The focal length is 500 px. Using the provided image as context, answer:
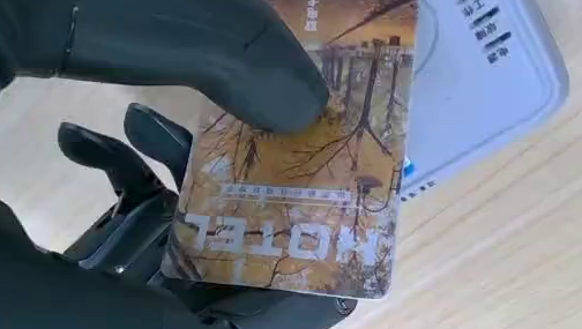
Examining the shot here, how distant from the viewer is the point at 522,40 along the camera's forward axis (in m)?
0.15

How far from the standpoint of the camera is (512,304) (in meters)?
0.23

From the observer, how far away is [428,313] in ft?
0.77

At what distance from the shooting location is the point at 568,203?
0.20m

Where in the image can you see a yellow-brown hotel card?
(304, 169)

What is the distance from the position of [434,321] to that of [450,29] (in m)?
0.15

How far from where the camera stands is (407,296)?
0.752ft

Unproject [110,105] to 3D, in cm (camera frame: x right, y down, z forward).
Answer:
(-6.6, -2.1, 18.8)

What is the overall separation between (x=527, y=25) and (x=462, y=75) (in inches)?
0.93

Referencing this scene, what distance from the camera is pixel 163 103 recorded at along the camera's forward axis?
0.611 ft

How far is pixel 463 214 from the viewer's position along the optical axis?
20.5 centimetres

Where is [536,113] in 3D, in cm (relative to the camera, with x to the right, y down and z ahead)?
(8.2, -1.7, 16.3)

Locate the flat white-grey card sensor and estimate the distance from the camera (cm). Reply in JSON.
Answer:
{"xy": [491, 30], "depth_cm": 15.1}

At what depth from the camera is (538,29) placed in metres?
0.15

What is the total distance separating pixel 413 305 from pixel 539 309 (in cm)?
6.1

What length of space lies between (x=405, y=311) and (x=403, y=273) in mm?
25
